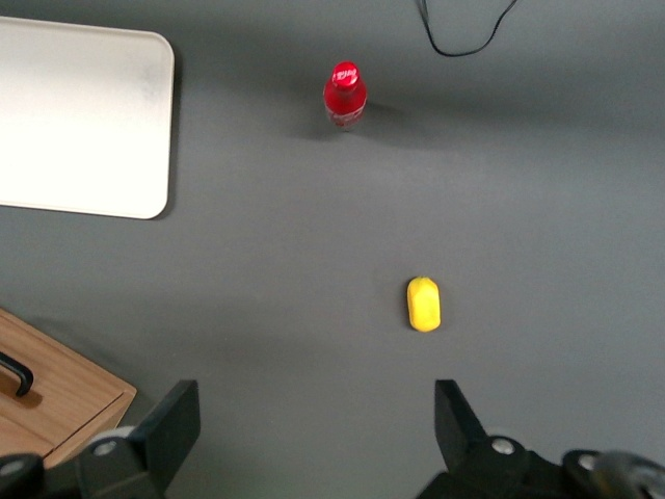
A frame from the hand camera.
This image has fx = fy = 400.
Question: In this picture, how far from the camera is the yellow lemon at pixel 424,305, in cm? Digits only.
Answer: 57.6

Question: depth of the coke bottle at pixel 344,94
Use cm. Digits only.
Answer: 42.3

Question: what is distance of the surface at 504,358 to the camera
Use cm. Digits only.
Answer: 63.0

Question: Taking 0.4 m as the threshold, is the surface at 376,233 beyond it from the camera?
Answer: yes

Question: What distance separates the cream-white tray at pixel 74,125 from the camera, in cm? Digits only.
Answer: 59.0

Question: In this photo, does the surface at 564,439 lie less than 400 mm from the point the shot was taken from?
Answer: no

